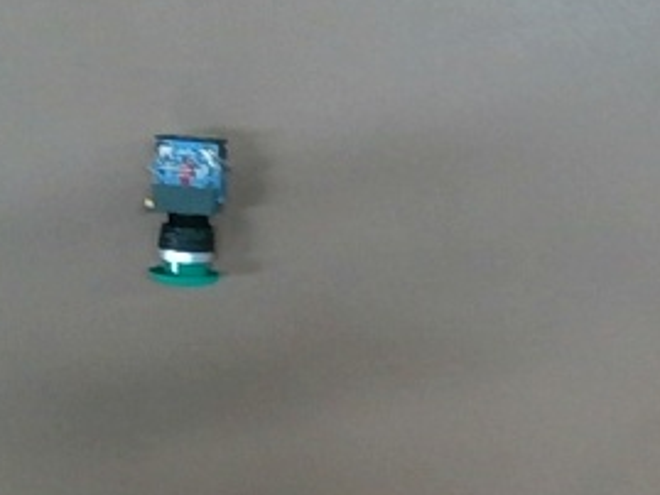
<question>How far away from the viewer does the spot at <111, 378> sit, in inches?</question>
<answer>It's about 21.9 inches away.</answer>
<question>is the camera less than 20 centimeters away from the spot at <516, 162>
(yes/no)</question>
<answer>no</answer>
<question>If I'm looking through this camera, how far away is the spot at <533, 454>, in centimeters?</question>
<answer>That's 53.6 centimeters.</answer>
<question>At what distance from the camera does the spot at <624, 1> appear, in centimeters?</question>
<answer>Maybe 47.7 centimeters.</answer>
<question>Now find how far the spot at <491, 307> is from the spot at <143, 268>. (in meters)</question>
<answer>That's roughly 0.195 meters.</answer>
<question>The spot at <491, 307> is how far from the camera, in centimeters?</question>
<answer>Close to 52.0 centimeters.</answer>
